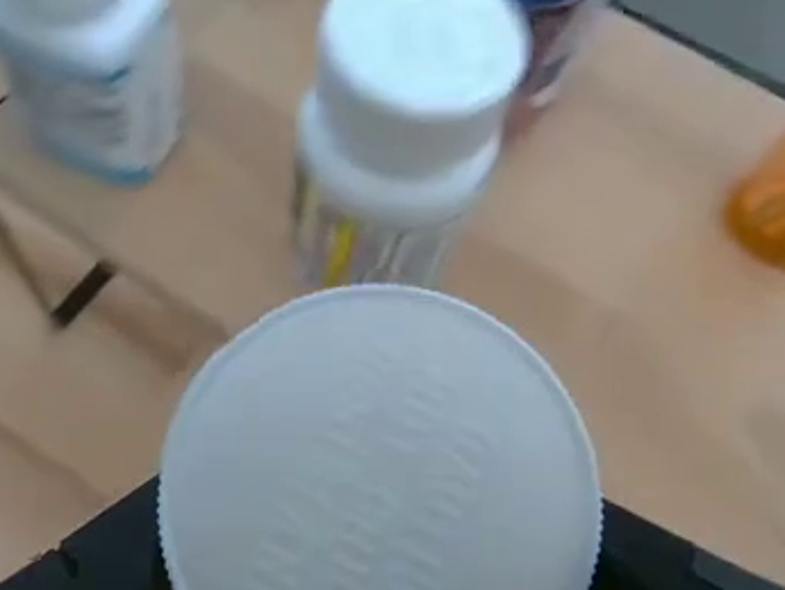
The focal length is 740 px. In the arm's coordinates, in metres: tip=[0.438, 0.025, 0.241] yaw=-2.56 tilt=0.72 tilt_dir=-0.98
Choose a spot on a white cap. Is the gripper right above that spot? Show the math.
White cap: pixel (378, 479)
Spot straight below the gripper: (360, 481)
Gap right in the image ≈ -0.001 m
Gap up in the image ≈ -0.007 m
Image right, in the arm's axes = (cos(yaw), sin(yaw)) = (cos(-2.56), sin(-2.56)) = (-0.836, -0.549)
Image up, in the arm's axes = (-sin(yaw), cos(yaw)) = (0.549, -0.836)
Move = gap right * image right + gap up * image up = -0.001 * (-0.836, -0.549) + (-0.007) * (0.549, -0.836) = (-0.003, 0.006) m
Target = tip + move = (0.438, 0.025) + (-0.003, 0.006) = (0.435, 0.031) m
Distance to move = sqrt((-0.003)^2 + 0.006^2) = 0.007 m
Lined up (within 0.02 m)? 0.007 < 0.02, so yes
